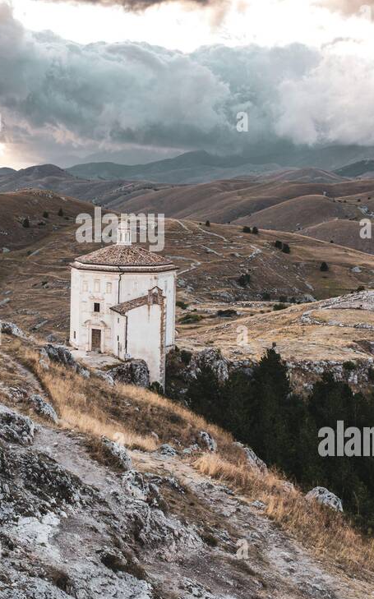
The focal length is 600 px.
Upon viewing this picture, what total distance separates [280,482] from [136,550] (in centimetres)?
1115

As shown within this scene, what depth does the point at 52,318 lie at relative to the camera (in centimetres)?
6289

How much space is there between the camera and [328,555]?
61.8 feet

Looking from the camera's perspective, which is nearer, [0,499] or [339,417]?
[0,499]

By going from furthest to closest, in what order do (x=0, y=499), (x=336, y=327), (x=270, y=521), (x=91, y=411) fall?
(x=336, y=327) → (x=91, y=411) → (x=270, y=521) → (x=0, y=499)

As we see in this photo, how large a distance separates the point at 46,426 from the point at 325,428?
67.5ft

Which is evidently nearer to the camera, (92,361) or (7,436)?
(7,436)

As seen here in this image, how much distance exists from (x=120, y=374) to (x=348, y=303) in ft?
109

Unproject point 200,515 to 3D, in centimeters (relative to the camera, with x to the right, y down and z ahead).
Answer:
(37, 652, 1873)

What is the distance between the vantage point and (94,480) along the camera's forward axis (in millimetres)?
17224

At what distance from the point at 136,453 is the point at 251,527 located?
208 inches

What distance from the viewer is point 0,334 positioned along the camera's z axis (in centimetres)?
3150

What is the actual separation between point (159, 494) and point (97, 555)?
4.68 metres

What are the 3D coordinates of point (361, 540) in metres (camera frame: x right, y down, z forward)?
(5.75, 8.06, 21.48)

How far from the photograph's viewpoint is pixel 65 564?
12.3m

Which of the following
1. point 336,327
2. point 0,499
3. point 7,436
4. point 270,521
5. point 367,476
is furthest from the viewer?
point 336,327

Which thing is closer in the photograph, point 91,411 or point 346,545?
point 346,545

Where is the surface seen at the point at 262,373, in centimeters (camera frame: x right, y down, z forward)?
(501, 500, 4199)

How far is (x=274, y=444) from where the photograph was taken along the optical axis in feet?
109

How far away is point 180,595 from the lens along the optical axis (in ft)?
44.8

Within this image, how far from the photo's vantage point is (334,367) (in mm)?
44501

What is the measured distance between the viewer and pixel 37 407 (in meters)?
21.3

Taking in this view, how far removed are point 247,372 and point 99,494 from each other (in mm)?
27906
